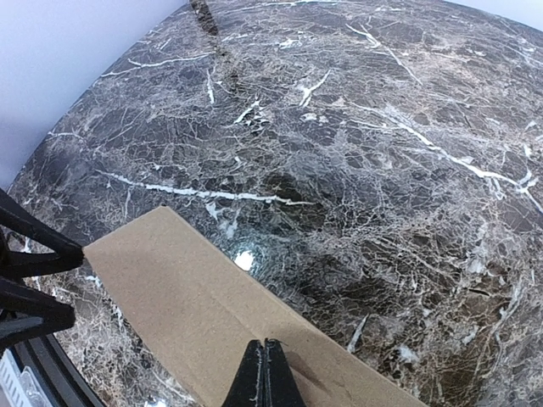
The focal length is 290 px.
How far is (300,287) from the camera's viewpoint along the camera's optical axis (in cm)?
19.8

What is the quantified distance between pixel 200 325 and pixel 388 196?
172 mm

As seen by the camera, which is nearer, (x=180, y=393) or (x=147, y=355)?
(x=180, y=393)

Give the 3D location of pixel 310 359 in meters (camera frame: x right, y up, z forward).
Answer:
(0.017, -0.054, 0.091)

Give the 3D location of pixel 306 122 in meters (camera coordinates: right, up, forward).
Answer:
(0.042, 0.080, 0.275)

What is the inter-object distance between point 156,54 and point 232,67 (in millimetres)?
208

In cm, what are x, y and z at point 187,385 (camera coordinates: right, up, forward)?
(-2.8, -6.6, 9.0)

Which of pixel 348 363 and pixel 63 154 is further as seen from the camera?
pixel 63 154

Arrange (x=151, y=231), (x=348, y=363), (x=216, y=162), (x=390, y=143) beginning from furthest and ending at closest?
(x=216, y=162), (x=390, y=143), (x=151, y=231), (x=348, y=363)

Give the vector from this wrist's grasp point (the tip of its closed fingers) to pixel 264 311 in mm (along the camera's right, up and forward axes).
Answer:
(0, 11, 12)

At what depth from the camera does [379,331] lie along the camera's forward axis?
168 mm

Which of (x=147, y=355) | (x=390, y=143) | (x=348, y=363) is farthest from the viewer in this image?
(x=390, y=143)

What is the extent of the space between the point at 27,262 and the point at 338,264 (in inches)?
7.56

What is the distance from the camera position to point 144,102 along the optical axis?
382mm

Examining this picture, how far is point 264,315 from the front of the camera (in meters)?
0.105

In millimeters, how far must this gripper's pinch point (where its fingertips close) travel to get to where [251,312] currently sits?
17

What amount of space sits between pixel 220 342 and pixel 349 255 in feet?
0.420

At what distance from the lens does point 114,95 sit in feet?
1.408

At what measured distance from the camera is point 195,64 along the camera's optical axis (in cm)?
39.7

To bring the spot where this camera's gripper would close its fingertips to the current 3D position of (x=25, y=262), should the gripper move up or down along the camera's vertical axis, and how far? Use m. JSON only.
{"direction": "up", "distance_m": 0.024}

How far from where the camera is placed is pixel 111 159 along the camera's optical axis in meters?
0.334

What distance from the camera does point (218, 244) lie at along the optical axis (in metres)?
0.233

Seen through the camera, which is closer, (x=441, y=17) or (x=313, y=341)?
(x=313, y=341)

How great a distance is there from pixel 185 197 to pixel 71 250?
0.140 m

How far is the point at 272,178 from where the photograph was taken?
251 millimetres

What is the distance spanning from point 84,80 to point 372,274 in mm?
640

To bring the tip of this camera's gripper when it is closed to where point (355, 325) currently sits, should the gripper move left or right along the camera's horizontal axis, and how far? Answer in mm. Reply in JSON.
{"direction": "right", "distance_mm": 60}
